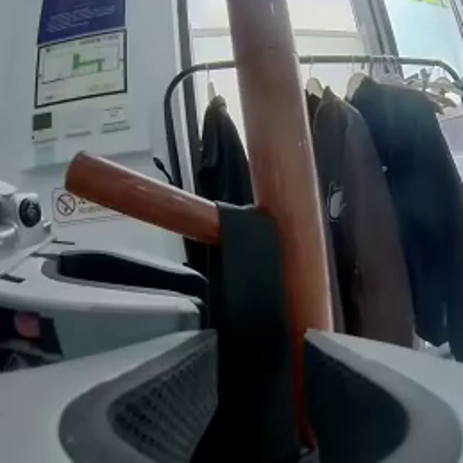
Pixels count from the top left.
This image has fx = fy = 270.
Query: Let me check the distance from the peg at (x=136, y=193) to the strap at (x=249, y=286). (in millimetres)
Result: Roughly 58 millimetres.
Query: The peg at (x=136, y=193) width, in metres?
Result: I'd estimate 0.016 metres.
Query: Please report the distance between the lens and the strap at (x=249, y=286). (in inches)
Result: 4.2 inches or so.
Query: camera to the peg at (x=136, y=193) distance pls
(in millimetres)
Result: Estimated at 95 millimetres.
